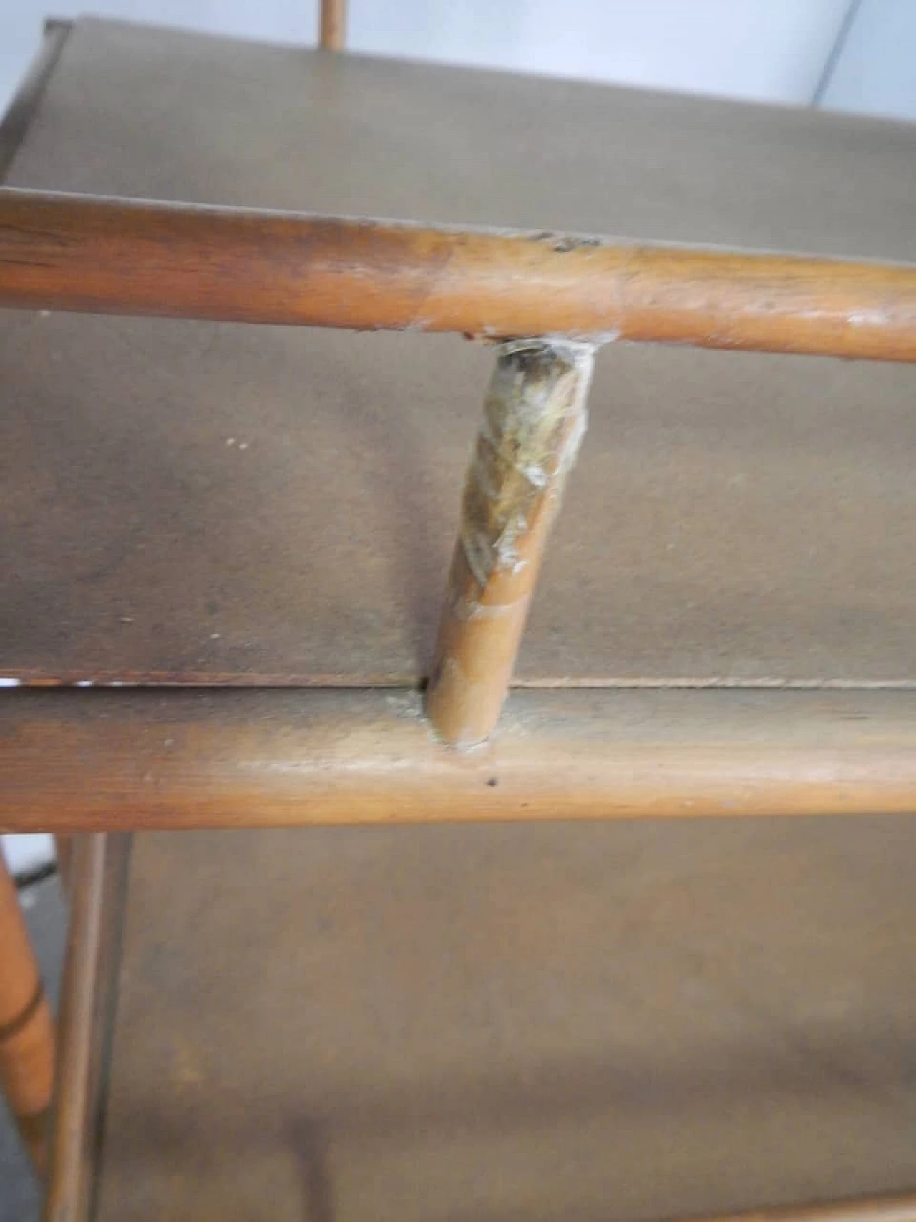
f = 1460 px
Estimate the thin bamboo rod near (504, 527)'s real width, not how big it looks in the image. (Unit: centimetres) No need to be exact.
=> 2
For my lab report, what is the width of the dried glue residue? (Unit: centimetres) No need to be exact.
=> 2
Roughly how far is the thin bamboo rod near (504, 527) from the dried glue residue near (523, 447) in the actual scene? (Unit: centimetres) No need to be exact.
=> 2
Can u tell how long the thin bamboo rod near (504, 527) is
(Unit: centimetres) No need to be exact.
=> 9
